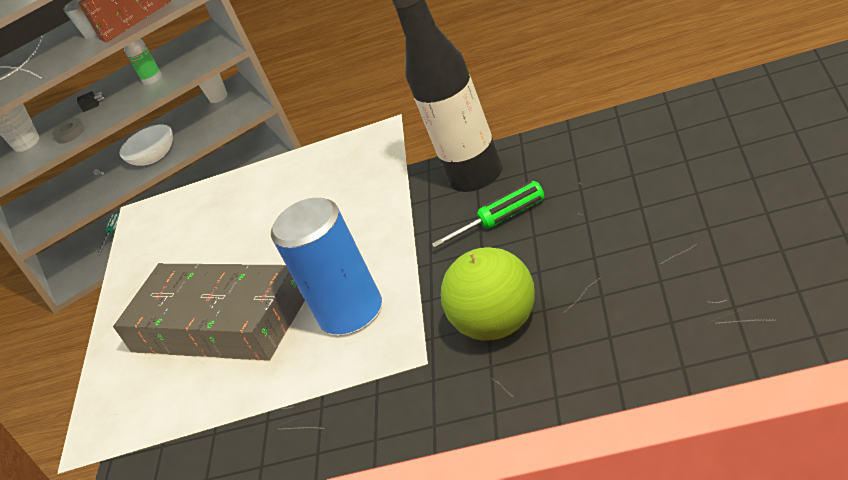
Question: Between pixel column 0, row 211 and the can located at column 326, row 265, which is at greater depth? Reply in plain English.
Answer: For pixel column 0, row 211 versus the can located at column 326, row 265, the deeper object is pixel column 0, row 211.

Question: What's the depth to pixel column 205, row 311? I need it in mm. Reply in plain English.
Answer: The camera sees pixel column 205, row 311 at a depth of 1097 mm.

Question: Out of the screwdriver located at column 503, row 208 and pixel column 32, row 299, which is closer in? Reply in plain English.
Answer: Depth-wise, of the screwdriver located at column 503, row 208 and pixel column 32, row 299, the nearer is the screwdriver located at column 503, row 208.

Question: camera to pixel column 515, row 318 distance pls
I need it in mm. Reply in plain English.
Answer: Pixel column 515, row 318 has a depth from the camera of 956 mm.

